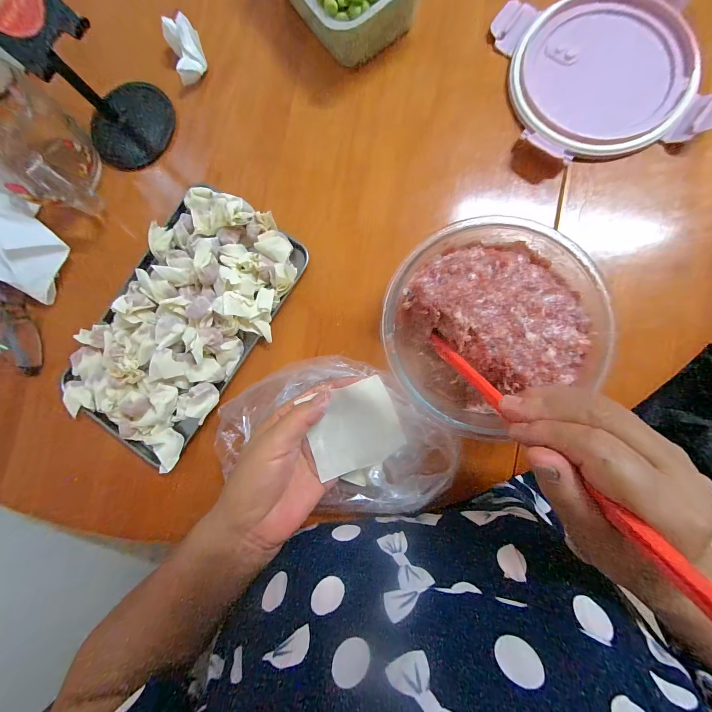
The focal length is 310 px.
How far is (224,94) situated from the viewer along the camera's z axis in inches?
13.52

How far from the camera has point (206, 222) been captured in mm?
312

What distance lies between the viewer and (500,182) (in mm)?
316

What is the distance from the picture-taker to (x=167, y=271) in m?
0.297

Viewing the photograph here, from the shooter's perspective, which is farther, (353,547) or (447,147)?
(447,147)

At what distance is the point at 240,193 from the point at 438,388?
0.286 m

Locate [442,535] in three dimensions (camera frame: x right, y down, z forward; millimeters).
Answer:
(68, 140, 242)

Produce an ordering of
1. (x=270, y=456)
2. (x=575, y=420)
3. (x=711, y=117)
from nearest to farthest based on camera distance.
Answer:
(x=575, y=420), (x=270, y=456), (x=711, y=117)

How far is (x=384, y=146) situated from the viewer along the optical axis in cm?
33.1

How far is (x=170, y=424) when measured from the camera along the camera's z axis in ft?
1.015

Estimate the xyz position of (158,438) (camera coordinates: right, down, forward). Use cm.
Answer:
(-19.2, 8.1, 30.1)

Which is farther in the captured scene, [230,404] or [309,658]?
[230,404]

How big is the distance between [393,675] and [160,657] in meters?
0.160

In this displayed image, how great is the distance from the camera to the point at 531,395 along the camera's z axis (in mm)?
194

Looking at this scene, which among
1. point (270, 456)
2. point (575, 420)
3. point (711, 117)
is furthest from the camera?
point (711, 117)

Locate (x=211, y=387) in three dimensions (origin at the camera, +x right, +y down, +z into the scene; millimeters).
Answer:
(-140, 31, 298)

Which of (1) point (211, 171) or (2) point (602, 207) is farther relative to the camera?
(1) point (211, 171)

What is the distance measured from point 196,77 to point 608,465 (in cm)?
50.2

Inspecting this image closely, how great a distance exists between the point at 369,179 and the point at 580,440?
305mm

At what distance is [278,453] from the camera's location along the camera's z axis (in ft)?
0.723

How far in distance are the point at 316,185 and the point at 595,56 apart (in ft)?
0.979

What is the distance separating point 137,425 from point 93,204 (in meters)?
0.244

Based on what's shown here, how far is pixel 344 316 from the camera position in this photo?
312mm
